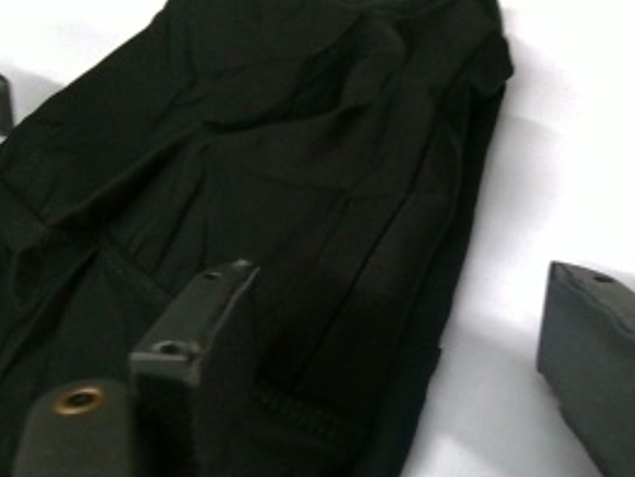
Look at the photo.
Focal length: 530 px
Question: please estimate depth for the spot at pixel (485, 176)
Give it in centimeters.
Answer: About 13.3 centimeters

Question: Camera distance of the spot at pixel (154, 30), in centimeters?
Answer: About 21.3 centimeters

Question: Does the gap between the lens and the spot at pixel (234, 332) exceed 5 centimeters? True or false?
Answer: True

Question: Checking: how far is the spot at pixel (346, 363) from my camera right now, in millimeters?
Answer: About 94 millimeters

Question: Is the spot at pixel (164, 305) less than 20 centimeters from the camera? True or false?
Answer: True

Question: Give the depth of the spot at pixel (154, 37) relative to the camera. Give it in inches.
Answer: About 8.3 inches

